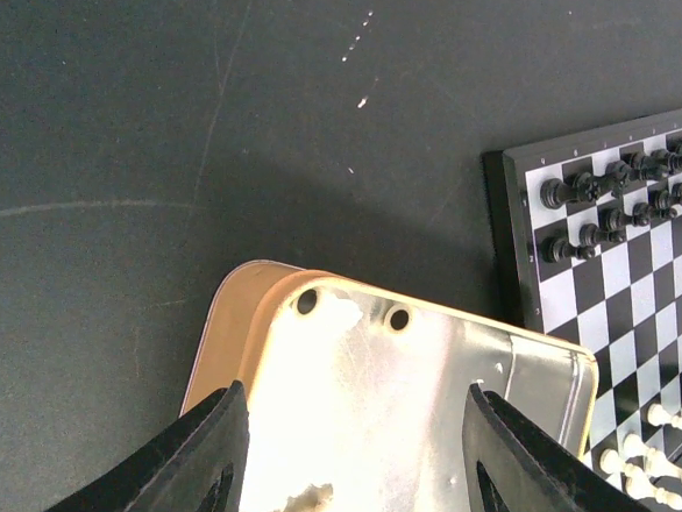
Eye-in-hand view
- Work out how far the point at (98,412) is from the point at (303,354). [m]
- Approx. 0.080 metres
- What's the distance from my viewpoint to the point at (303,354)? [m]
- Approx. 0.200 metres
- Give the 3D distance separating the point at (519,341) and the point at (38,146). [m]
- Approx. 0.245 metres
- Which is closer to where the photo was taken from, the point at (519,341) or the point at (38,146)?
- The point at (38,146)
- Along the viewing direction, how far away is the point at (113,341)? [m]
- Approx. 0.163 metres
